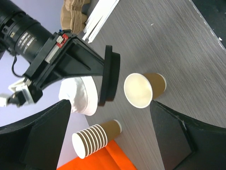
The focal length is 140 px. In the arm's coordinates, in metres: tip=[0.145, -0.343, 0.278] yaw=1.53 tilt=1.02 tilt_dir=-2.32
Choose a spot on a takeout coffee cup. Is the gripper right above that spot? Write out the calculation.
Takeout coffee cup: pixel (143, 90)
Going straight down, the gripper lands at: (200, 72)
Error right in the picture ~ -0.085 m
Error up in the picture ~ -0.044 m
Picture right, in the arm's axes = (cos(yaw), sin(yaw)) = (cos(1.53), sin(1.53)) = (0.041, 0.999)
Picture up, in the arm's axes = (-sin(yaw), cos(yaw)) = (-0.999, 0.041)
Move = error right * picture right + error up * picture up = -0.085 * (0.041, 0.999) + (-0.044) * (-0.999, 0.041) = (0.040, -0.087) m
New position = tip + move = (0.145, -0.343) + (0.040, -0.087) = (0.185, -0.430) m
Distance to move = sqrt(0.040**2 + (-0.087)**2) = 0.096 m
Lined up (within 0.02 m)? 0.096 >= 0.02, so no
